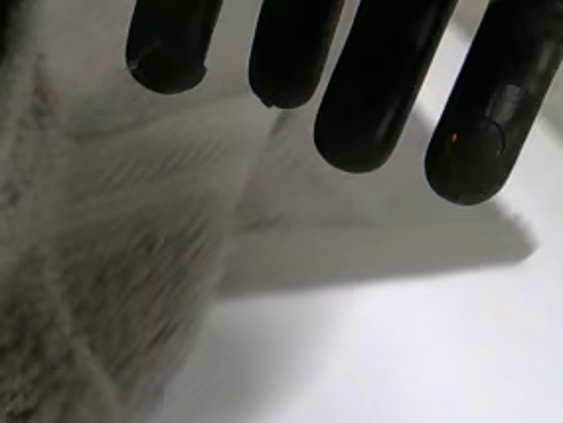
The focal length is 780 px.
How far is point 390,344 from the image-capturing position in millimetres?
288

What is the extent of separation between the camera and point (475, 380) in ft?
0.995

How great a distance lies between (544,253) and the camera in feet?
1.460

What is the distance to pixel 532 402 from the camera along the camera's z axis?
12.44 inches

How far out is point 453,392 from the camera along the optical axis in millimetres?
291

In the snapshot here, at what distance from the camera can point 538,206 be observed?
1.652 ft
